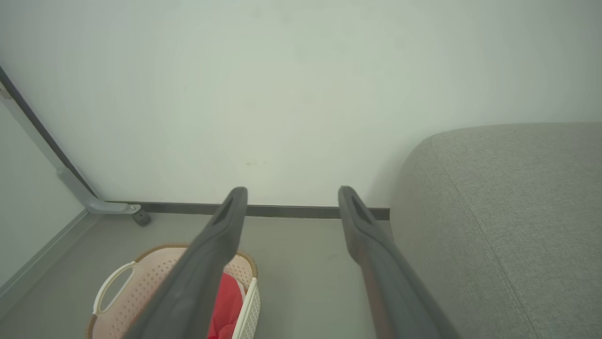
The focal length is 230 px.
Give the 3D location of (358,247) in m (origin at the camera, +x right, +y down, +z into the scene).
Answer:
(0.020, 0.022, 0.082)

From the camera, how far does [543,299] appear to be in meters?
0.188

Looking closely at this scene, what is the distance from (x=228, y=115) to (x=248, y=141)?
0.079 m

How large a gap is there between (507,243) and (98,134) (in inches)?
38.11

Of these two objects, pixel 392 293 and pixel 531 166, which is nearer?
pixel 392 293

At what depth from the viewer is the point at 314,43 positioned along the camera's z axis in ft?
1.445

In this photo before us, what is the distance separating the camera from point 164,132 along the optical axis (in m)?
0.633

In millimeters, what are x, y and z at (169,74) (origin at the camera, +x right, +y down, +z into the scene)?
(-308, -262, 526)

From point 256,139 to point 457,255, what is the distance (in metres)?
0.495

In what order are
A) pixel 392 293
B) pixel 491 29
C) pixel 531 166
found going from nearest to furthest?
pixel 392 293
pixel 531 166
pixel 491 29

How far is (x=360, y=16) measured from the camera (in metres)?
0.400

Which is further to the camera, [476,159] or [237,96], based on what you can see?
[237,96]

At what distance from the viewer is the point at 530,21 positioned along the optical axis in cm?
35.7

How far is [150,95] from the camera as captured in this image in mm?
570

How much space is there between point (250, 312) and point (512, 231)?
425mm

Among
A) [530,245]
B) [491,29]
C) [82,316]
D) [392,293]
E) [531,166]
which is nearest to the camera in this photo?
[392,293]

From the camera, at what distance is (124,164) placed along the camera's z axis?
73.8 cm

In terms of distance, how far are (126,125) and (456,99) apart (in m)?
0.832

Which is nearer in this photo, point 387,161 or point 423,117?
point 423,117

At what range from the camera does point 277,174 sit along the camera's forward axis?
667 mm

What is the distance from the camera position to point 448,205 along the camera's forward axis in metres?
0.320

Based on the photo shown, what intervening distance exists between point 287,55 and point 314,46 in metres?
0.058

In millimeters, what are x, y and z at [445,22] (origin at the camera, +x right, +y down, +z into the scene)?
(247, -282, 383)
